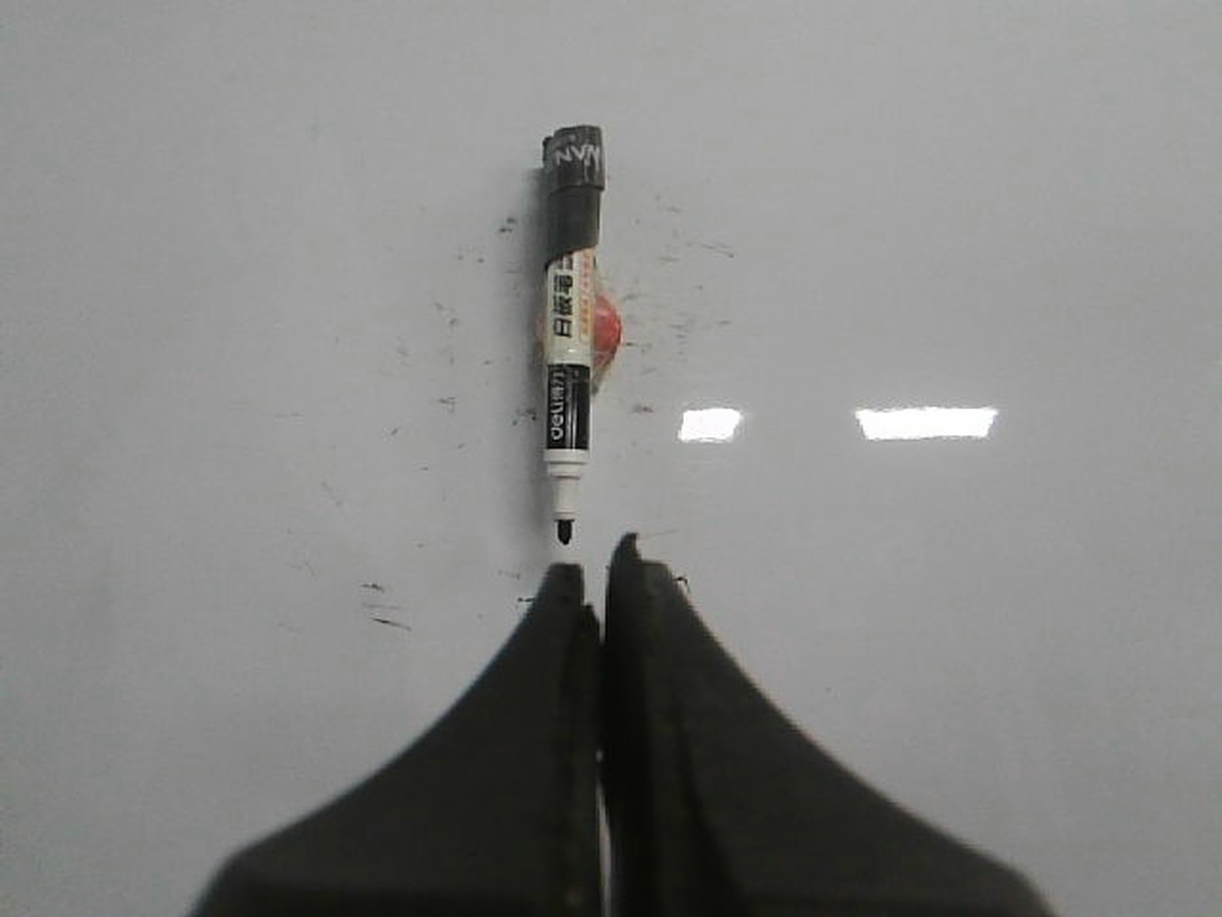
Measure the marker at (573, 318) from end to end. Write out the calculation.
Real size ~ 12.9 cm
Edges: (573, 127), (575, 516)
Apparent size = sqrt((575 - 573)**2 + (516 - 127)**2) = 389 px
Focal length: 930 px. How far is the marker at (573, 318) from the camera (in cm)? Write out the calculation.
Depth = focal length * real size / apparent size = 930 * 12.9 / 389 = 30.8 cm
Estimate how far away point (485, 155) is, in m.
0.334
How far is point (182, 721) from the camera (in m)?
0.326
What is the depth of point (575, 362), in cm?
30.2
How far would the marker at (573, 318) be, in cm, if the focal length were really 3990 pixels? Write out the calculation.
Depth = focal length * real size / apparent size = 3990 * 12.9 / 389 = 132.3 cm
